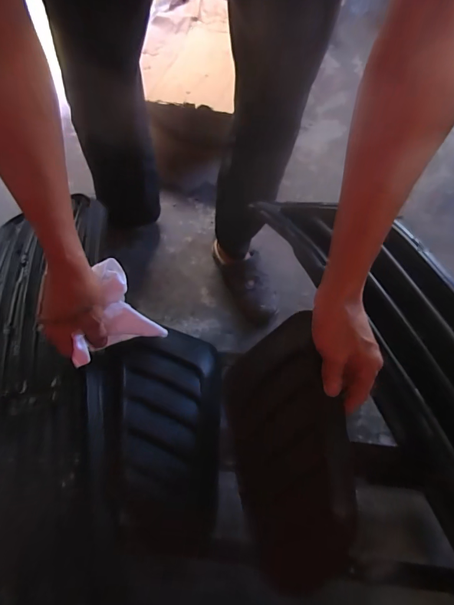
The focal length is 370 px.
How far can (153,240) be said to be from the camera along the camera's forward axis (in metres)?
1.025

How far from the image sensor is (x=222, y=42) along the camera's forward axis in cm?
116.0

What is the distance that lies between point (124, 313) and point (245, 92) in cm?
42.2

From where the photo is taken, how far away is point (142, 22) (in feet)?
1.849

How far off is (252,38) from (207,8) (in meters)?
0.810

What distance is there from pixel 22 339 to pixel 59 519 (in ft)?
0.799

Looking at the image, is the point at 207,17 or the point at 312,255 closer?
the point at 312,255

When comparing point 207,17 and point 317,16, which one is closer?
point 317,16

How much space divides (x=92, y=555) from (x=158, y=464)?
12.0 centimetres

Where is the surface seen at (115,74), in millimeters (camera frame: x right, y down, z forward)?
(-179, -367, 588)

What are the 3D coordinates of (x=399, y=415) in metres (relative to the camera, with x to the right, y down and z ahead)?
(0.222, 0.145, 0.470)

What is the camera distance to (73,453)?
46.9 cm

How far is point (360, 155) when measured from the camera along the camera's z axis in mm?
355

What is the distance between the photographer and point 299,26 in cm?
52.3

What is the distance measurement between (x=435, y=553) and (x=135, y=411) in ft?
2.293

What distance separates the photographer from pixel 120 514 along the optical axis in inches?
17.58

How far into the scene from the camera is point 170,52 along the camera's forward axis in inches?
45.18

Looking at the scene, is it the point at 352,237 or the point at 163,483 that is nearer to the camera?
the point at 352,237

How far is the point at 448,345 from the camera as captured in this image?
0.441 m

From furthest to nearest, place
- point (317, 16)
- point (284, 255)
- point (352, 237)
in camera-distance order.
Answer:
point (284, 255) → point (317, 16) → point (352, 237)

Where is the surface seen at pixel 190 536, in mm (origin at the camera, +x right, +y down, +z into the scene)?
(-44, 279, 435)

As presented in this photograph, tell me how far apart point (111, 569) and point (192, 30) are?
1.369m

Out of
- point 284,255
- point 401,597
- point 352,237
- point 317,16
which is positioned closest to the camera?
point 352,237
